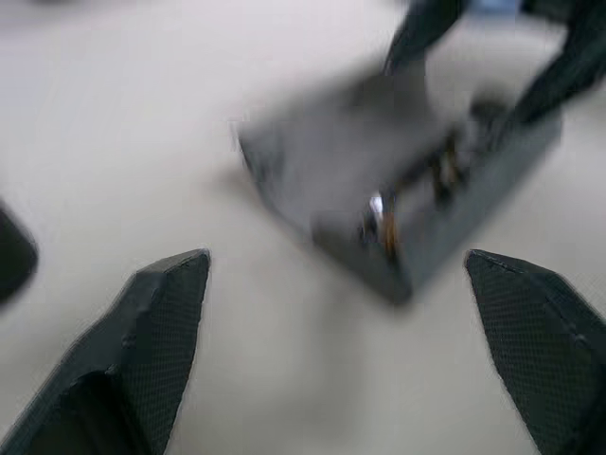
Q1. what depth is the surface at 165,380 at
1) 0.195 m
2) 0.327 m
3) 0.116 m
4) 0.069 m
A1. 4

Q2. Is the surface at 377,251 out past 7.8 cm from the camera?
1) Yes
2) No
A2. 1

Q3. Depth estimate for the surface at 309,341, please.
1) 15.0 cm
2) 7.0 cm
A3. 1

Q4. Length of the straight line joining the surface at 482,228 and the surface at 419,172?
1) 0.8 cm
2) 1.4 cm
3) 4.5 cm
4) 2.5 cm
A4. 3

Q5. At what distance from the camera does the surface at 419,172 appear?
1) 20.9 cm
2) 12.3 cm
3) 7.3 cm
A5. 1

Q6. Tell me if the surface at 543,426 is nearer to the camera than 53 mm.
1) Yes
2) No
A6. 2

